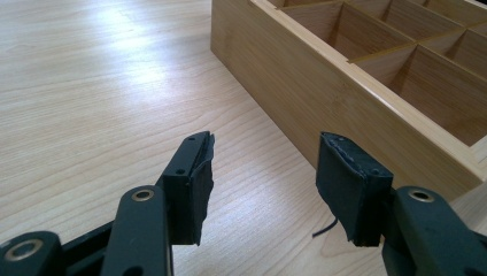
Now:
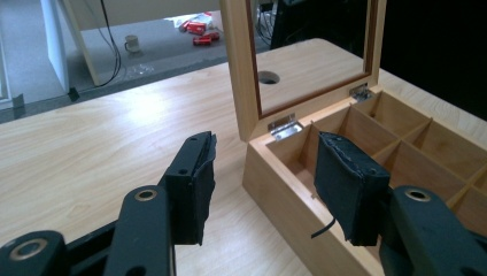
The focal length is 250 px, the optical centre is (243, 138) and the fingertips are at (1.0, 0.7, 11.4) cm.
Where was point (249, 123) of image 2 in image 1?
out of view
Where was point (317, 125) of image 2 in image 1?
out of view
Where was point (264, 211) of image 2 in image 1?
[230, 66]
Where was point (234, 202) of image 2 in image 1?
[198, 60]
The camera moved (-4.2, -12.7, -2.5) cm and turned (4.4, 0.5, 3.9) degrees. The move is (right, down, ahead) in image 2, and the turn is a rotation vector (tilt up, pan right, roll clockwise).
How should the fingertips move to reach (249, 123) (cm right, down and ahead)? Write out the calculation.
Same point in image 1: out of view, so can't triangulate
Depth: about 24.4 cm
Right of the camera = (x - centre x) * depth / focal length = (249 - 243) * 24.4 / 250 = 0.6 cm
Down from the camera = (y - centre y) * depth / focal length = (123 - 138) * 24.4 / 250 = -1.5 cm
From the fingertips = (right, down, depth) - fingertips = (0.6, -1.5, 24.4) - (1.0, 0.7, 11.4) = (-0.4, -2.2, 13.0) cm
Between the fingers? no
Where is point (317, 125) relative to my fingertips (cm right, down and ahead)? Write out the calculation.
Same point in image 1: out of view, so can't triangulate
Depth: about 28.6 cm
Right of the camera = (x - centre x) * depth / focal length = (317 - 243) * 28.6 / 250 = 8.5 cm
Down from the camera = (y - centre y) * depth / focal length = (125 - 138) * 28.6 / 250 = -1.5 cm
From the fingertips = (right, down, depth) - fingertips = (8.5, -1.5, 28.6) - (1.0, 0.7, 11.4) = (7.5, -2.2, 17.2) cm
Between the fingers? no
